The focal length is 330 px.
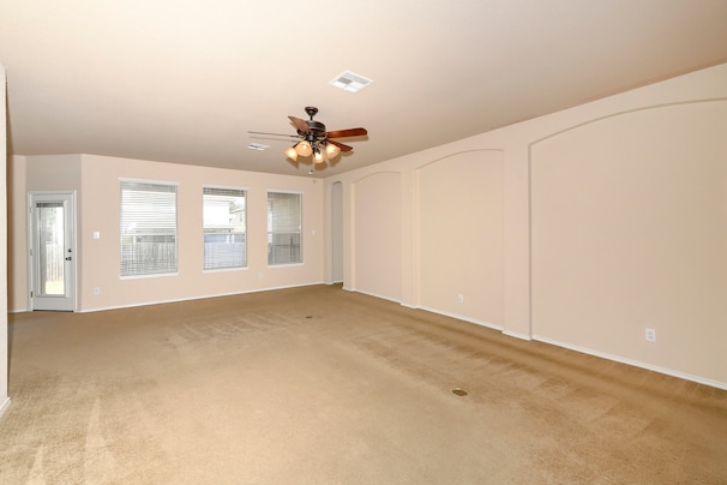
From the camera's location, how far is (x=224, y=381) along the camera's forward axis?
10.3 feet

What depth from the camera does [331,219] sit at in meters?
8.58

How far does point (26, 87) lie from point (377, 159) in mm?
4673

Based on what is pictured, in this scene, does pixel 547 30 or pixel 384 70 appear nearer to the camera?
pixel 547 30

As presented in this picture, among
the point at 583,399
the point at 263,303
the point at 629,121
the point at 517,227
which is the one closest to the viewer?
the point at 583,399

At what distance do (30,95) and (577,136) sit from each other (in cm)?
578

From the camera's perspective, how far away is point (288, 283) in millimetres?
8087

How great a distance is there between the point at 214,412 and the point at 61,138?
481 cm

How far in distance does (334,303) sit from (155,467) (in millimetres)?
4461

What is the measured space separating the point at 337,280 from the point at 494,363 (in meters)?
5.65

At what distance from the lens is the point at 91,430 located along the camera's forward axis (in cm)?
237

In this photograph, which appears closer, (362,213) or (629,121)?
(629,121)

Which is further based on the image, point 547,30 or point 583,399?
point 583,399

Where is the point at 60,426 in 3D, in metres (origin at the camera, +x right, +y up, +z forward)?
(-2.17, -1.32, 2.41)

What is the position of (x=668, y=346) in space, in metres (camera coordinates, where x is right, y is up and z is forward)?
(2.94, -1.00, 3.17)

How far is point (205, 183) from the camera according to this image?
6.92m

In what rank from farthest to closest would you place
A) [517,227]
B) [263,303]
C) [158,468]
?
[263,303] → [517,227] → [158,468]

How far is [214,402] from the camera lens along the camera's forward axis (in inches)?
108

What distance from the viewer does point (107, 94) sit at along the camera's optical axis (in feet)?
11.0

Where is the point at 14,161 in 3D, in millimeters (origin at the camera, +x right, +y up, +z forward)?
(-6043, 1407, 5859)

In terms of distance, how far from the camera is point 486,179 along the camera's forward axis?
15.7 feet

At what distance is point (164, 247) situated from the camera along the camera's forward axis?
259 inches

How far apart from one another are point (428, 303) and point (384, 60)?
4.12m
